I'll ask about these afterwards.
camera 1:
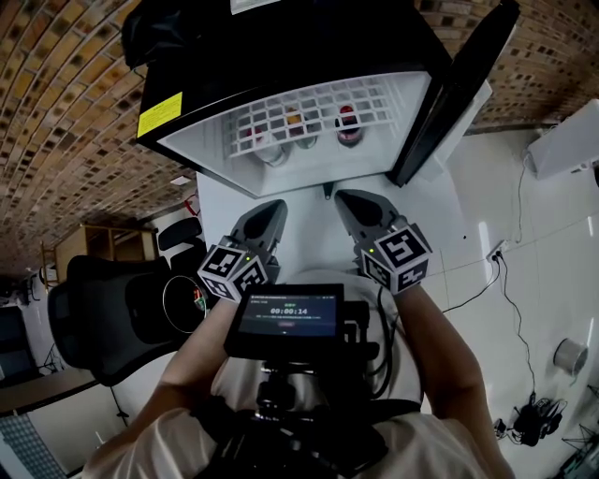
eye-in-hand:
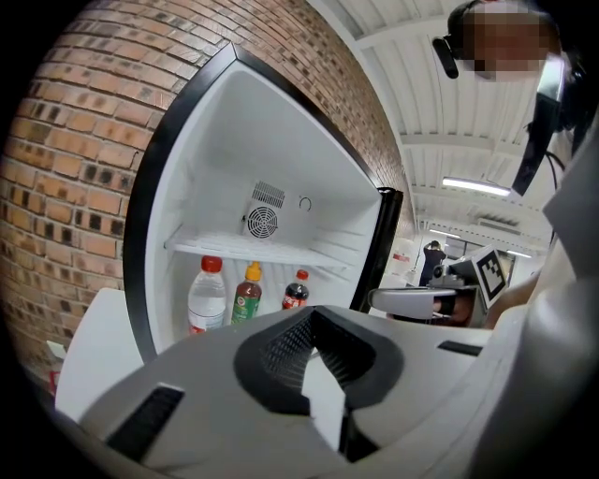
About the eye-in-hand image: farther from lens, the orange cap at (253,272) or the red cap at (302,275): red cap
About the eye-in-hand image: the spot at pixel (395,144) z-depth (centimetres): 147.4
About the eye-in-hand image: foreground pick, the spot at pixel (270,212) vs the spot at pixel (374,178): spot at pixel (374,178)
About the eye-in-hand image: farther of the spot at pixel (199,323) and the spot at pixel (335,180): spot at pixel (335,180)
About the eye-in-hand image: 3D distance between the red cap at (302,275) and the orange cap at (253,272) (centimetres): 11.7
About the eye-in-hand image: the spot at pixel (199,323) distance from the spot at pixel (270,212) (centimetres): 28.5
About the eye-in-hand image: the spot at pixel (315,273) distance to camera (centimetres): 42.2
